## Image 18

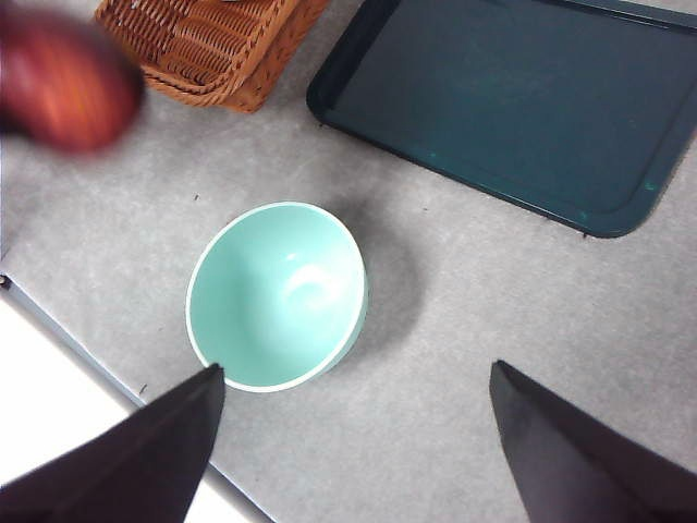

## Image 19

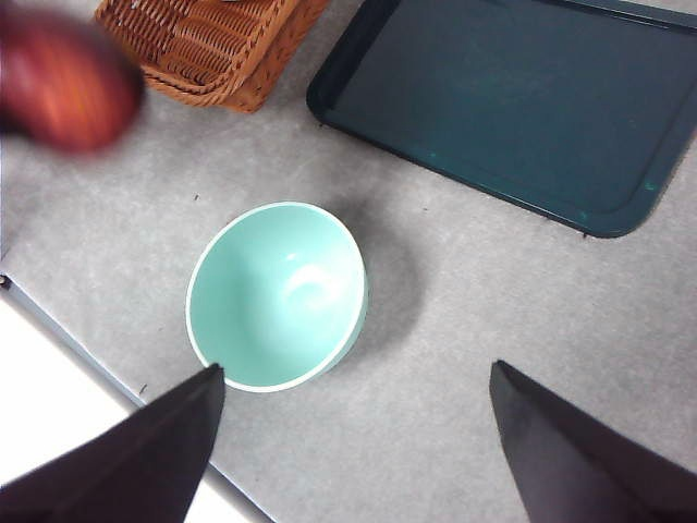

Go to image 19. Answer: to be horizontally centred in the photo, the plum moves right.
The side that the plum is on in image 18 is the left.
